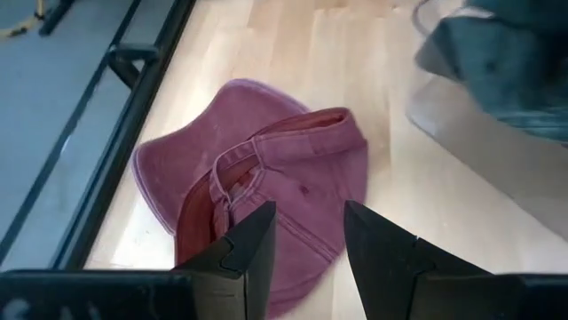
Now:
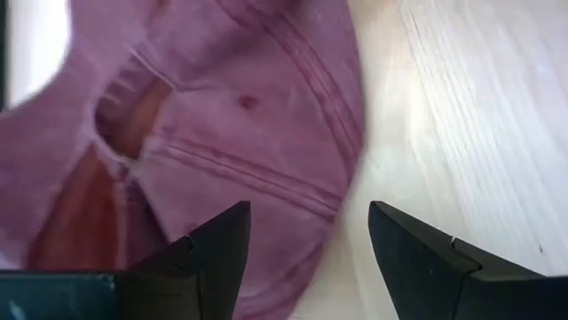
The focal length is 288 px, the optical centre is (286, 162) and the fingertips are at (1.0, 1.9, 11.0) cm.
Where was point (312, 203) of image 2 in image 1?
[321, 253]
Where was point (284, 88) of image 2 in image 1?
[324, 189]
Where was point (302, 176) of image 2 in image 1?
[320, 237]
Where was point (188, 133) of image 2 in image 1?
[265, 193]
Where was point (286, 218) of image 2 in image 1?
[307, 254]
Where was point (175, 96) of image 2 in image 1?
[262, 169]
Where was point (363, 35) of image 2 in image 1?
[371, 178]
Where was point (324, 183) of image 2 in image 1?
[330, 245]
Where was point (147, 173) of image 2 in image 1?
[238, 207]
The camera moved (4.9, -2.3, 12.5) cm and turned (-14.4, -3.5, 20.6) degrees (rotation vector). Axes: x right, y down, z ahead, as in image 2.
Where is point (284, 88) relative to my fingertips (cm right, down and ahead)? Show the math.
In image 1: (324, 189)
Lens distortion: small
With the camera's turn undone = (324, 189) rotated by (14.4, 3.5, -20.6) degrees = (337, 99)
Shift in x = 337 - 284 = 53 px
Pixels from centre = 337 - 286 = 51 px
Depth = (focal length * move right - pixels from centre * move ahead) / shift = (288 * 4.9 - 51 * 12.5) / 53 = (1411.2 - 637.5) / 53 = 773.7 / 53 = 14.6 cm
Right of the camera = (x - centre x) * depth / focal length = (284 - 286) * 14.6 / 288 = -0.1 cm
Down from the camera = (y - centre y) * depth / focal length = (88 - 162) * 14.6 / 288 = -3.8 cm
From the fingertips = (right, down, depth) - fingertips = (-0.1, -3.8, 14.6) - (1.0, 1.9, 11.0) = (-1.1, -5.7, 3.6) cm
Would closing now pinch that exact spot? no
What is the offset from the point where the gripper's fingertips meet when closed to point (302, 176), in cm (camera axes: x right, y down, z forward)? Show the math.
In image 1: (320, 237)
Lens distortion: small
With the camera's turn undone = (320, 237) rotated by (14.4, 3.5, -20.6) degrees = (348, 145)
Shift in x = 348 - 302 = 46 px
Pixels from centre = 348 - 286 = 62 px
Depth = (focal length * move right - pixels from centre * move ahead) / shift = (288 * 4.9 - 62 * 12.5) / 46 = (1411.2 - 775) / 46 = 636.2 / 46 = 13.8 cm
Right of the camera = (x - centre x) * depth / focal length = (302 - 286) * 13.8 / 288 = 0.8 cm
Down from the camera = (y - centre y) * depth / focal length = (176 - 162) * 13.8 / 288 = 0.7 cm
From the fingertips = (right, down, depth) - fingertips = (0.8, 0.7, 13.8) - (1.0, 1.9, 11.0) = (-0.2, -1.2, 2.8) cm
Would closing now pinch that exact spot? no
